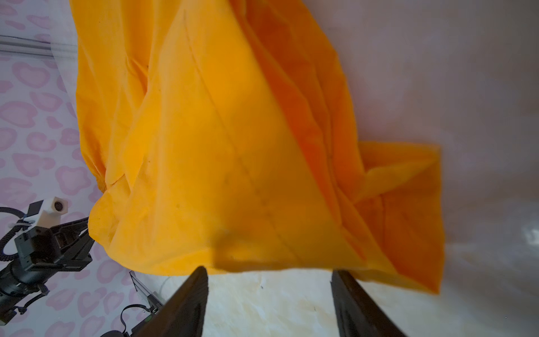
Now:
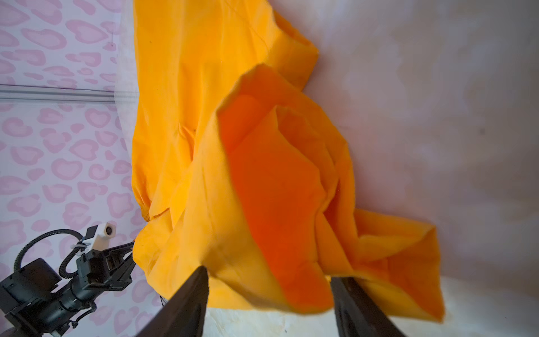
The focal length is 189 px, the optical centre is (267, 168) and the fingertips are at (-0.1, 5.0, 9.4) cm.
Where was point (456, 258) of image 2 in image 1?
[458, 179]
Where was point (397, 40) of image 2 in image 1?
out of view
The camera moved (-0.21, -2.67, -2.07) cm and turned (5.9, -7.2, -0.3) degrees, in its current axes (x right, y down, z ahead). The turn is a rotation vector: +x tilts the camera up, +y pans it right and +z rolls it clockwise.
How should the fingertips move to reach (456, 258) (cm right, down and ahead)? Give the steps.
In image 1: (458, 179)
Lens distortion: small, but non-square pixels can throw off triangulation
Depth ≈ 8.2 cm
Right of the camera ≈ 8.2 cm
Down from the camera ≈ 3.7 cm
Offset = (right, down, depth) - fingertips = (8.2, 3.7, 8.2) - (-0.1, 5.0, 9.4) = (8.3, -1.3, -1.2) cm
If I closed now, would that point be between the fingertips? no
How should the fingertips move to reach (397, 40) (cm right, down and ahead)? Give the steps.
In image 1: out of view, so can't triangulate
Depth ≈ 8.2 cm
Right of the camera ≈ 5.6 cm
Down from the camera ≈ -5.2 cm
Offset = (right, down, depth) - fingertips = (5.6, -5.2, 8.2) - (-0.1, 5.0, 9.4) = (5.7, -10.2, -1.2) cm
If I closed now, would that point be between the fingertips? no
